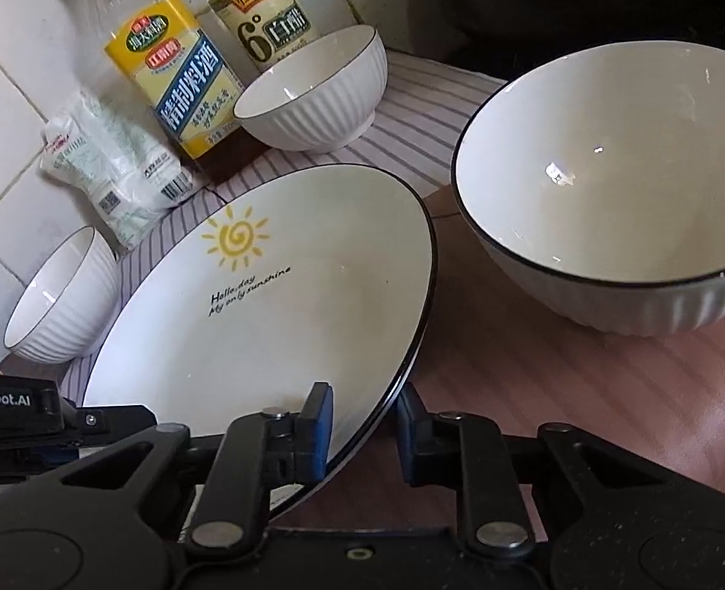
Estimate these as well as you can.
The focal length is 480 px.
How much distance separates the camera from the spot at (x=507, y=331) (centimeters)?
The spot at (x=507, y=331) sits about 17.4 centimeters away.
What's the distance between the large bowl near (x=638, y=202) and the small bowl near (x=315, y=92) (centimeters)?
Straight line: 19.8 centimeters.
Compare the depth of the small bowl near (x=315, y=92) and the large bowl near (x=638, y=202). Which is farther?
The small bowl.
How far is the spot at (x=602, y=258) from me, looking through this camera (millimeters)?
That's 155 millimeters.
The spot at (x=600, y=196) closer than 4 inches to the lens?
No.
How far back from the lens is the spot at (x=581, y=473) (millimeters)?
It's 70 millimeters away.
